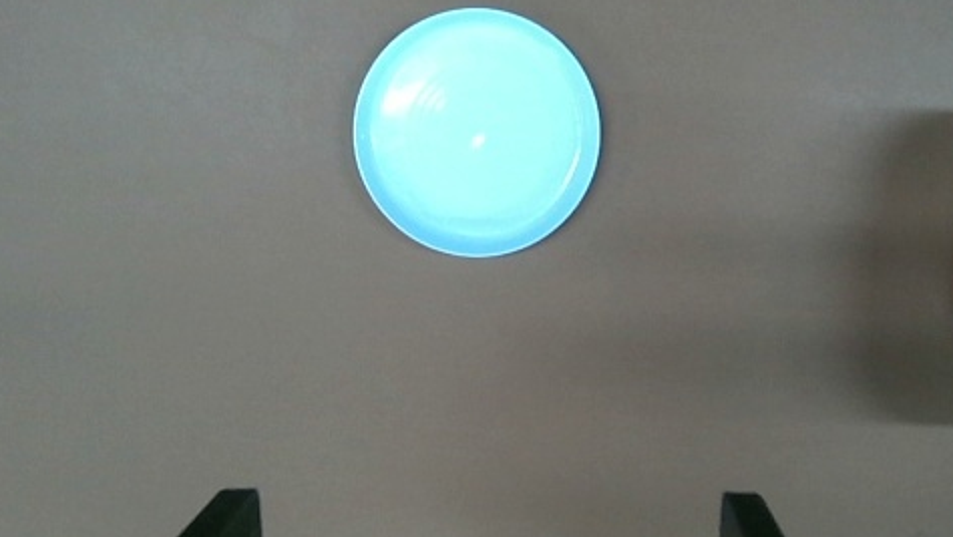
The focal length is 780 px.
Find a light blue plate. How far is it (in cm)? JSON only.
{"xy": [477, 113], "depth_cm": 59.4}
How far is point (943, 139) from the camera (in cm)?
61.8
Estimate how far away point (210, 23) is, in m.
0.58
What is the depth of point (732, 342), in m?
0.63
